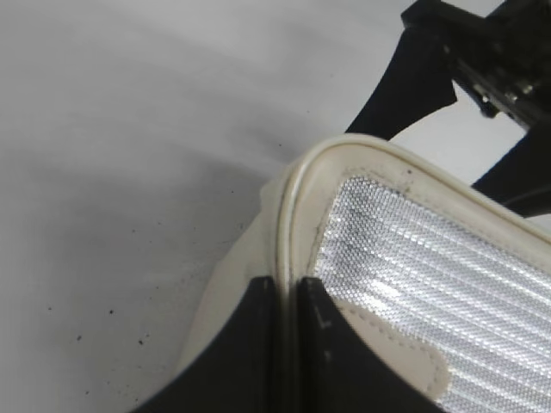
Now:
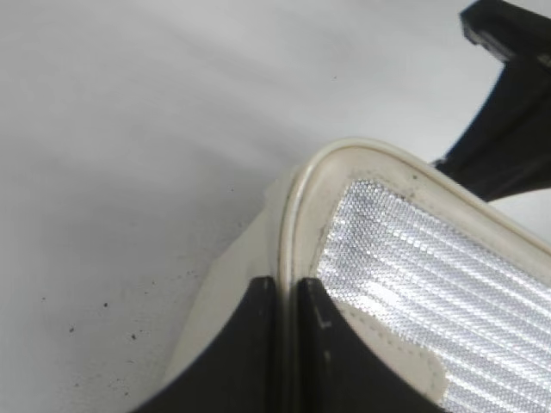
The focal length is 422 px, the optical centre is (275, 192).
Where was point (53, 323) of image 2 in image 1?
[60, 333]
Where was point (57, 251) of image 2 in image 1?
[60, 261]
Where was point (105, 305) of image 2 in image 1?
[111, 311]
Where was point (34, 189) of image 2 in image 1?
[33, 201]
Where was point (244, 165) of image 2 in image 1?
[241, 166]
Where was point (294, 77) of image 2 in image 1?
[287, 75]
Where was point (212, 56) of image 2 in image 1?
[204, 59]
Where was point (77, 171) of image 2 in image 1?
[76, 180]
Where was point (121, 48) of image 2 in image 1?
[113, 56]
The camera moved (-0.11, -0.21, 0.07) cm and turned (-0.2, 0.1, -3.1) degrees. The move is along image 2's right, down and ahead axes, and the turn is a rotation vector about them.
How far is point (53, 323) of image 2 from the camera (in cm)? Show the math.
Same point in image 1: (60, 333)
Lens distortion: small
With the camera's turn undone = (60, 333) rotated by (0.2, -0.1, 3.1) degrees = (52, 320)
Disparity in y = 320 - 323 = -3 px, too small to triangulate
Depth: about 22.4 cm
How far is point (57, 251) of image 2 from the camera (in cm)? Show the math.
Same point in image 1: (60, 261)
Lens distortion: small
With the camera's turn undone = (60, 261) rotated by (0.2, -0.1, 3.1) degrees = (56, 248)
Disparity in y = 248 - 251 = -3 px, too small to triangulate
Depth: about 23.5 cm
